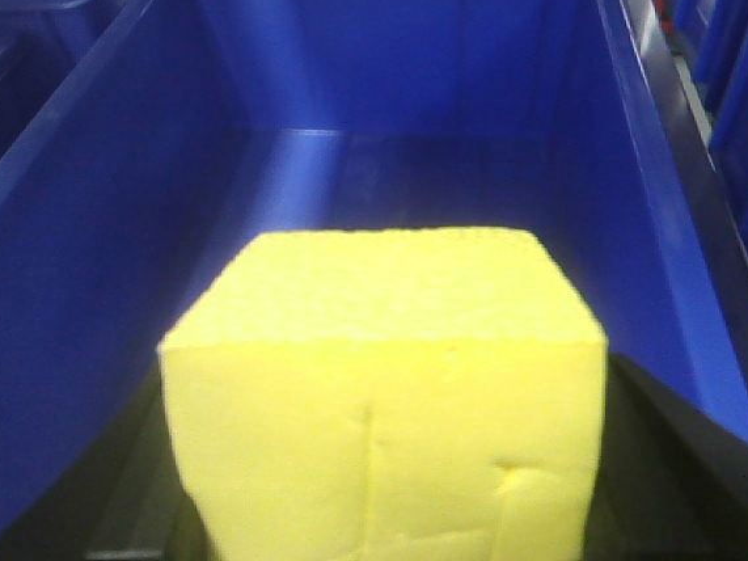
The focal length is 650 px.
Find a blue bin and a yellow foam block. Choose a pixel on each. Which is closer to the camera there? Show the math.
Blue bin: pixel (402, 50), depth ≈ 56.4 cm
Yellow foam block: pixel (388, 376), depth ≈ 7.6 cm
Compare the depths: 7.6 < 56.4
Closer to the camera: yellow foam block
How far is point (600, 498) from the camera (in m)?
0.082
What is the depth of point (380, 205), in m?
0.552
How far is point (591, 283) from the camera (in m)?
0.427
